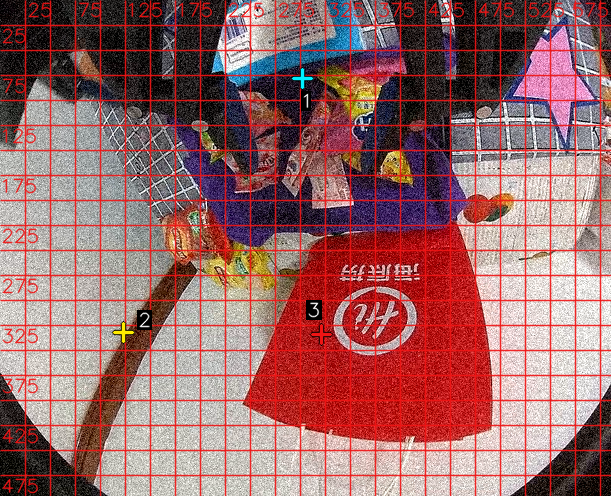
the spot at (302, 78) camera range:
22cm
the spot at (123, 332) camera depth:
43cm
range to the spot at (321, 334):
22cm
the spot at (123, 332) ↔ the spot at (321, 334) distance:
58cm
